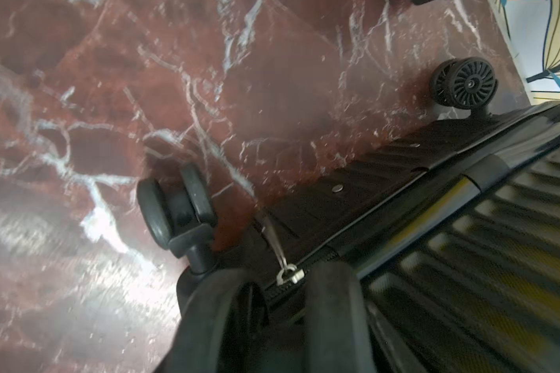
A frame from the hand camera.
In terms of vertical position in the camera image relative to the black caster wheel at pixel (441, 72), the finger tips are further down.
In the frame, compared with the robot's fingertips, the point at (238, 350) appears lower.
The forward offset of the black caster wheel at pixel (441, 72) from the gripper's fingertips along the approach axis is 26.2 centimetres.
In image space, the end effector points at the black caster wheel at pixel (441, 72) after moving up.
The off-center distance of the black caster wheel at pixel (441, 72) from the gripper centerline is 18.2 centimetres right.
